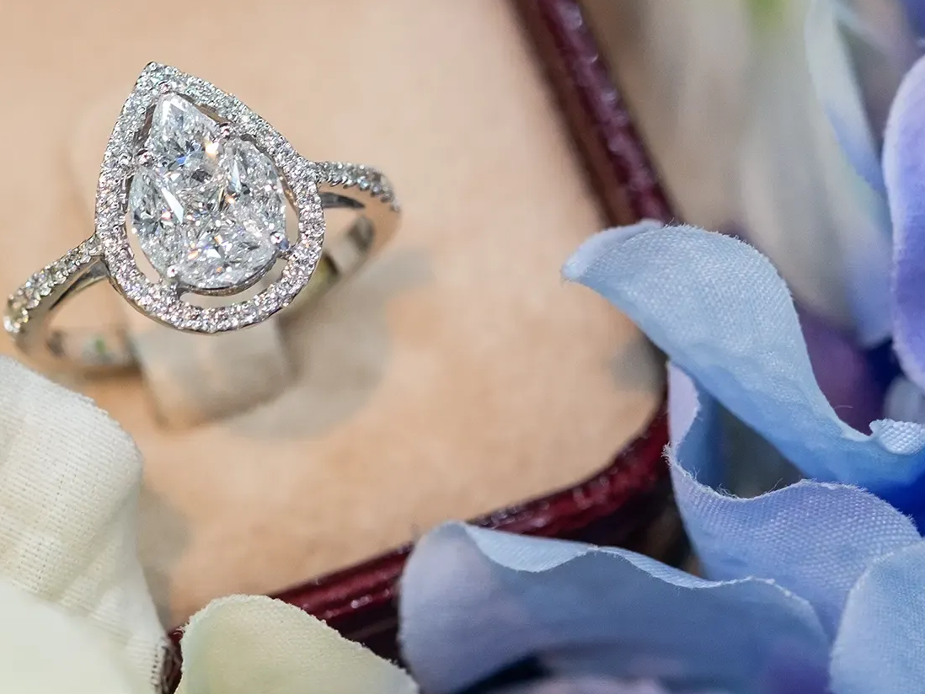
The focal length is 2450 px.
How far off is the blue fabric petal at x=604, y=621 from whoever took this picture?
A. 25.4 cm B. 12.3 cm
B. 12.3 cm
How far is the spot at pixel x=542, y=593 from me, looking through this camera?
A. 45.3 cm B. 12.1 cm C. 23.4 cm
B. 12.1 cm
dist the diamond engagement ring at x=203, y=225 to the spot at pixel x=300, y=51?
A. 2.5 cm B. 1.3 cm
A. 2.5 cm
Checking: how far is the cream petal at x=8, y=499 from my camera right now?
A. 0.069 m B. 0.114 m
B. 0.114 m
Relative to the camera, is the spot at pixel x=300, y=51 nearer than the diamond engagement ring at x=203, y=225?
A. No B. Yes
A. No
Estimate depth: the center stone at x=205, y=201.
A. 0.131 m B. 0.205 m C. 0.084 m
A. 0.131 m
